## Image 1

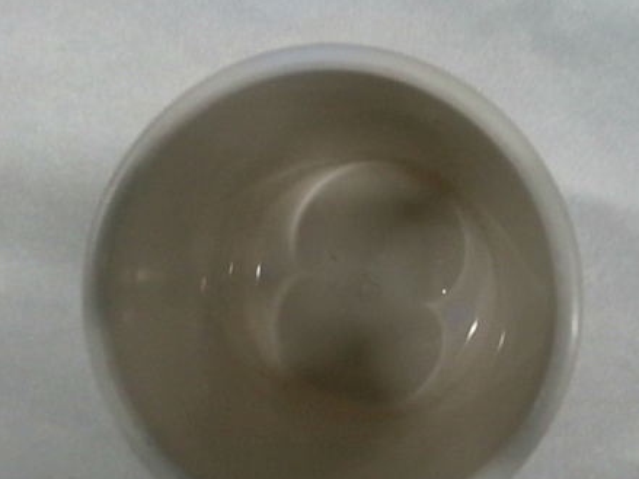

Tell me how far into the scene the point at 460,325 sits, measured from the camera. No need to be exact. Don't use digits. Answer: seventeen centimetres
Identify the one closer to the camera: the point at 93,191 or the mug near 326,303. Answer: the mug near 326,303
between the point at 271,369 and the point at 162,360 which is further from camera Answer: the point at 271,369
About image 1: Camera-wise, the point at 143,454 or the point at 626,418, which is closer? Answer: the point at 143,454
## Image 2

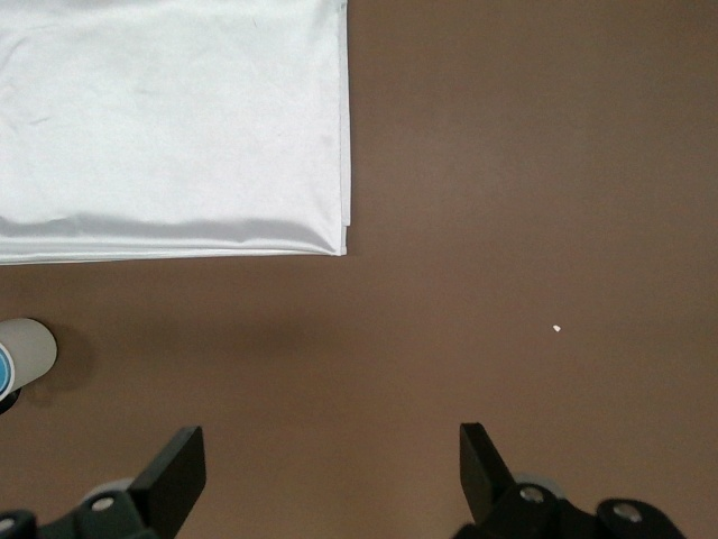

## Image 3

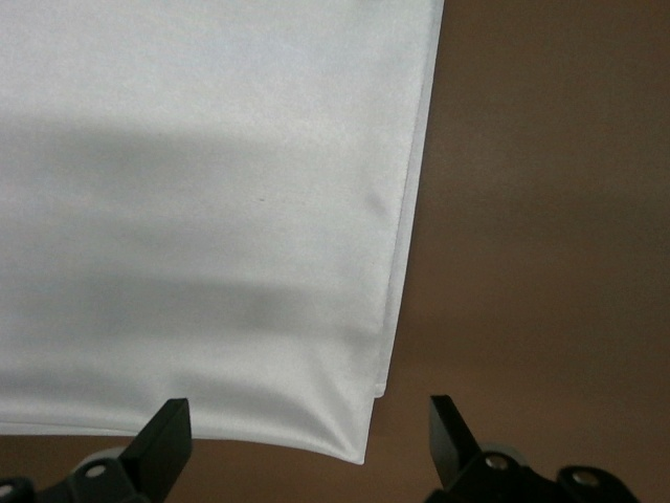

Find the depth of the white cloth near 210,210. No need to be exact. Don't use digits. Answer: twenty-three centimetres
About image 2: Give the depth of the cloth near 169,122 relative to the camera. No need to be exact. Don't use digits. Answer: fifty-six centimetres
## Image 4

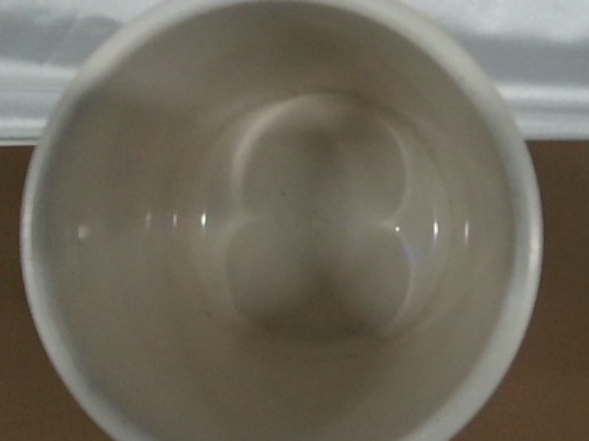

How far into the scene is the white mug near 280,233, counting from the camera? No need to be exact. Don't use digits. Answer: seventeen centimetres
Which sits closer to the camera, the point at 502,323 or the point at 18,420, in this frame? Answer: the point at 502,323
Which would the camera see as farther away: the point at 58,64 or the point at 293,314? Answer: the point at 58,64
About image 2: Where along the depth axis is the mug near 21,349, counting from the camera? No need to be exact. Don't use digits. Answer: fifty-three centimetres
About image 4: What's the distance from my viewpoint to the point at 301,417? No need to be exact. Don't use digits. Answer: thirteen centimetres
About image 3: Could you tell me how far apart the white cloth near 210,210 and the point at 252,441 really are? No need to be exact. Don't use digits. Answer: fifteen centimetres
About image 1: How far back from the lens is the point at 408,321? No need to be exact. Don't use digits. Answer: seventeen centimetres
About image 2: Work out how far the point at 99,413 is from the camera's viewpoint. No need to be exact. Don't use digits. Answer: sixty centimetres
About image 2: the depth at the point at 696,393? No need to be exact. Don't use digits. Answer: sixty centimetres
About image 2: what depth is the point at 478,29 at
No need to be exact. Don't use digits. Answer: fifty-four centimetres
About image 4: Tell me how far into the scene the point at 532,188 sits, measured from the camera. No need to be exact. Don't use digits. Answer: ten centimetres
